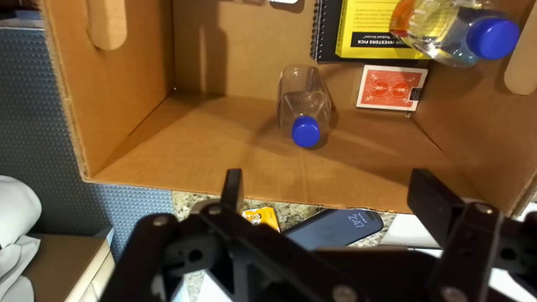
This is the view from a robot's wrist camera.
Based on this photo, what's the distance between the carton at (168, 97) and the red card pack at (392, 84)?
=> 12.8 inches
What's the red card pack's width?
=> 3.4 inches
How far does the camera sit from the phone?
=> 18.3 inches
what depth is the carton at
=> 17.5 inches
